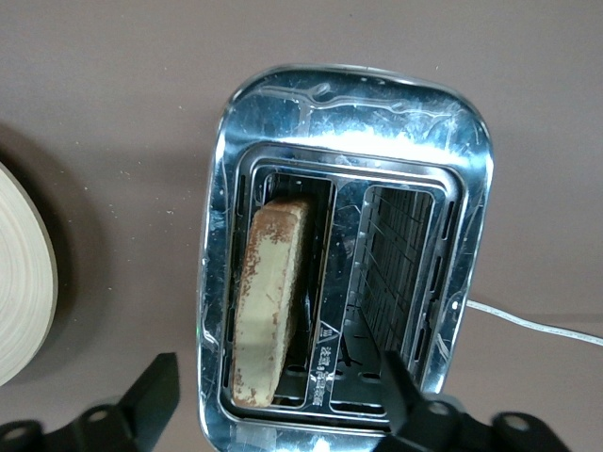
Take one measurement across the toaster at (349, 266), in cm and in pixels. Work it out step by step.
Real size: about 15.1 cm
Edges: (200, 246), (469, 282)
Apparent size = sqrt((469 - 200)^2 + (282 - 246)^2) = 271 px
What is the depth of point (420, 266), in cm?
20.9
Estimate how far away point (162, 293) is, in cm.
39.3
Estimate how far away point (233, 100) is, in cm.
18.0
